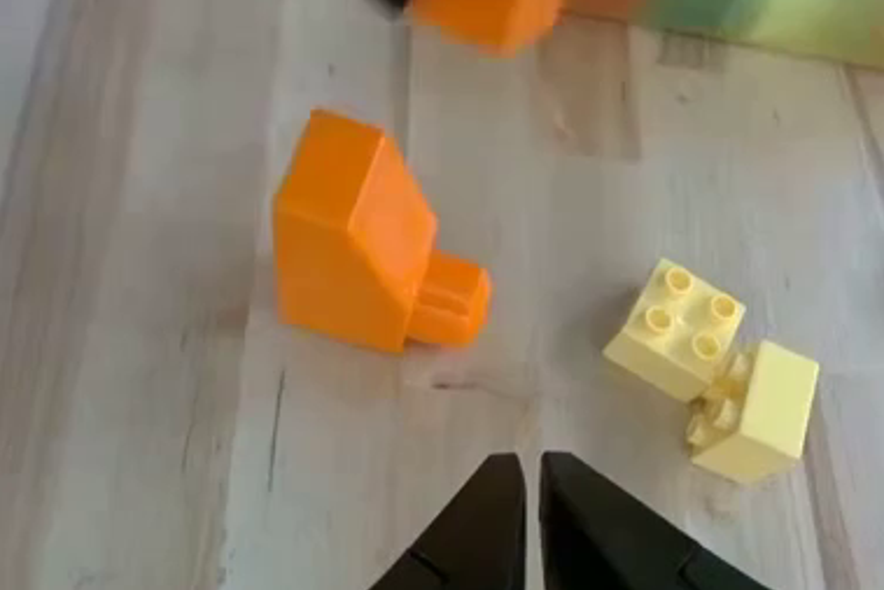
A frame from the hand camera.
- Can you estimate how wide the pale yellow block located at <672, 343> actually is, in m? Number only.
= 0.030
